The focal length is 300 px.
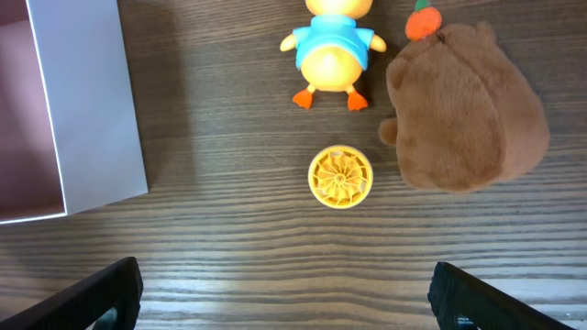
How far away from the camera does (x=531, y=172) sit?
23.9 cm

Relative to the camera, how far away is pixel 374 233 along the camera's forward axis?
0.26 m

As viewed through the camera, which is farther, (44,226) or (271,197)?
(44,226)

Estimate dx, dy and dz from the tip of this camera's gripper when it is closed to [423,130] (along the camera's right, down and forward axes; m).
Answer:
(0.086, -0.056, 0.098)

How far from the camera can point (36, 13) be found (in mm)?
196

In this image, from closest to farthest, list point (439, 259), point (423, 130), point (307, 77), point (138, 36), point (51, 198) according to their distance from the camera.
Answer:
point (423, 130), point (307, 77), point (439, 259), point (138, 36), point (51, 198)

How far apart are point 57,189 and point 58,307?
311 millimetres

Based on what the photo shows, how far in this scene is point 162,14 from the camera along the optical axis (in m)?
0.28

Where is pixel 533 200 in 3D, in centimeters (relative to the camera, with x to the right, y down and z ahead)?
(19.7, 3.0, 24.0)

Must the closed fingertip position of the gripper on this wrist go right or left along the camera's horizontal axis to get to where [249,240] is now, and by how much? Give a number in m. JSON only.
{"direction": "left", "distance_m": 0.038}

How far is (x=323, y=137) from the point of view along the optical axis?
0.26 metres

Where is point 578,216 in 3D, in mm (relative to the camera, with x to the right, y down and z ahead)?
(230, 42, 236)

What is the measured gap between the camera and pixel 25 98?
0.30 meters

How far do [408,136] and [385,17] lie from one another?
111 millimetres

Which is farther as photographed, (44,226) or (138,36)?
(44,226)

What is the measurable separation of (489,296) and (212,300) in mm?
273

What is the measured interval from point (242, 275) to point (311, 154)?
133 millimetres

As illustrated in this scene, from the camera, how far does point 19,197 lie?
1.027ft

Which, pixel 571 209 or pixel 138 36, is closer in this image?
pixel 571 209

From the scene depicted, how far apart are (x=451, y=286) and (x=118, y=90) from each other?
0.954ft

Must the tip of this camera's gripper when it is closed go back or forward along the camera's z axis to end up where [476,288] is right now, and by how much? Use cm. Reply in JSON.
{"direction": "back", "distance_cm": 2.1}

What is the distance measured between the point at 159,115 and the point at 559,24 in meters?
0.34

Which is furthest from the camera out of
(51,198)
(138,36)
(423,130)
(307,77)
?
(51,198)

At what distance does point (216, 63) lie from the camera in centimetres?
27.1

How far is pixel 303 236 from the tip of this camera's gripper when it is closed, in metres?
0.18

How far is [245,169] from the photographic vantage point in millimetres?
275

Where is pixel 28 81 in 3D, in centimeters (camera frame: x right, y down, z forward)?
(-26.8, -8.5, 30.1)
